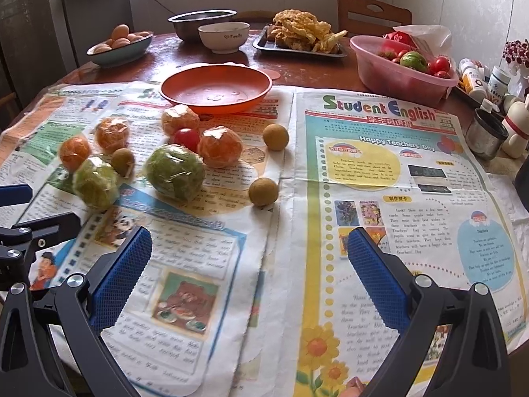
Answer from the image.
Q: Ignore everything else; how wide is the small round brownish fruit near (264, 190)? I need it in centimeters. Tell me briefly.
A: To grasp the small round brownish fruit near (264, 190), the gripper must open about 2.4 centimeters.
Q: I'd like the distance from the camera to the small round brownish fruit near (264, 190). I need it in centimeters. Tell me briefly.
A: The small round brownish fruit near (264, 190) sits 18.5 centimeters from the camera.
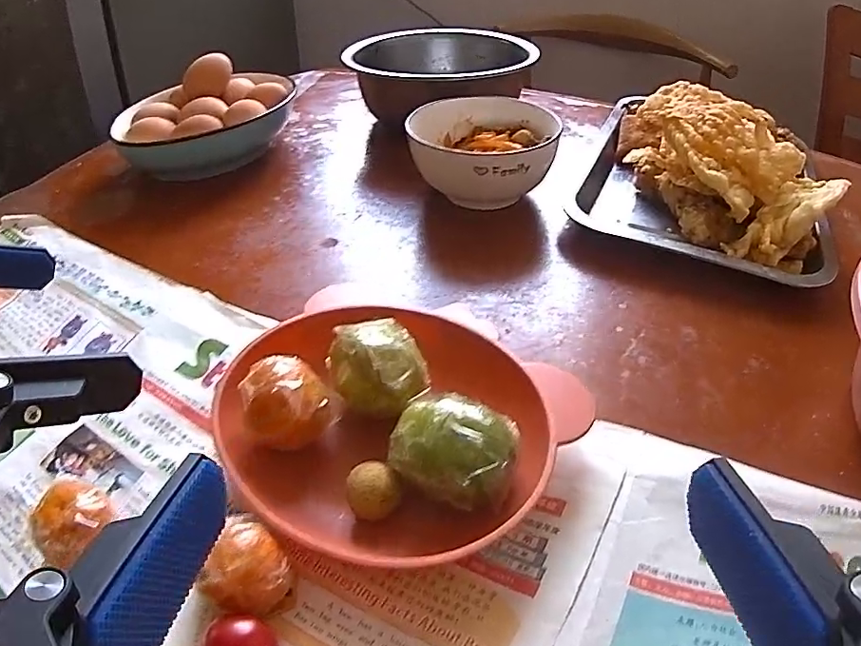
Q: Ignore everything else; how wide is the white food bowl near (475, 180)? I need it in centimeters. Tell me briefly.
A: To grasp the white food bowl near (475, 180), the gripper must open about 10.0 centimeters.
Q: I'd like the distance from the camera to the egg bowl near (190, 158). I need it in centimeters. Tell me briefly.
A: The egg bowl near (190, 158) sits 44.6 centimeters from the camera.
